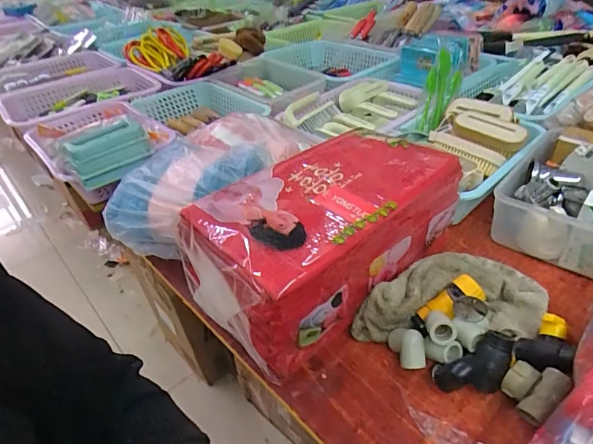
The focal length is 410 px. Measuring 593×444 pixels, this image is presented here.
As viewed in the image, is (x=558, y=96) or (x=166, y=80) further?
(x=166, y=80)

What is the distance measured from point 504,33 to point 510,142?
0.641 meters

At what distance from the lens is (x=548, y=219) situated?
1.728 feet

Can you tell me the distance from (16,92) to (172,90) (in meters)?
0.482

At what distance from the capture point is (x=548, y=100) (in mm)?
842

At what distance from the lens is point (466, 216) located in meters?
0.652

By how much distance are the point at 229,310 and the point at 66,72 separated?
4.157 ft

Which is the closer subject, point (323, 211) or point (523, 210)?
point (323, 211)

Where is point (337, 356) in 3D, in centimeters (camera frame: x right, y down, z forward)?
(4.8, 15.8, 47.3)

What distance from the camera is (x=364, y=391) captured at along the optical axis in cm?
43.8

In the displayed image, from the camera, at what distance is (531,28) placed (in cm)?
112.8

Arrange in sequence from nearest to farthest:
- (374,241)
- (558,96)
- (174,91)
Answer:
(374,241), (558,96), (174,91)

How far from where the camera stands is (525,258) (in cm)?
57.3

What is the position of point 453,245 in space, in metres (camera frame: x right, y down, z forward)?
(0.241, 0.036, 0.615)

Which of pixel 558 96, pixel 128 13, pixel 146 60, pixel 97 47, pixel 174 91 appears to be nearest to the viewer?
pixel 558 96

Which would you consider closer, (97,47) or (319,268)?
(319,268)

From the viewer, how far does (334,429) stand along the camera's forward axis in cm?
40.8

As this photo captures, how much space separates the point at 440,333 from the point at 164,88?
0.932 m

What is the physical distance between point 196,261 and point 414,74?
79.2 centimetres

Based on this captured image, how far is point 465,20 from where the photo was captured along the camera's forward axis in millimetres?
1158

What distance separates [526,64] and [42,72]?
137.9 cm

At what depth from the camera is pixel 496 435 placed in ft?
1.244

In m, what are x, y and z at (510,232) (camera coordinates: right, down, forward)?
(0.311, 0.015, 0.582)
